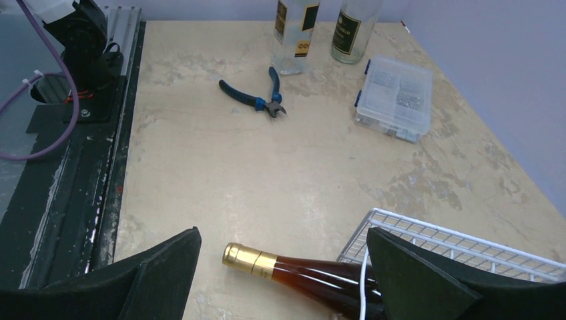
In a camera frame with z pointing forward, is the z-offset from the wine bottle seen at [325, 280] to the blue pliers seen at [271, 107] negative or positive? positive
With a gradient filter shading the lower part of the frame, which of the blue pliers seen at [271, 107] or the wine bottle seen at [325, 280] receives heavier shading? the wine bottle
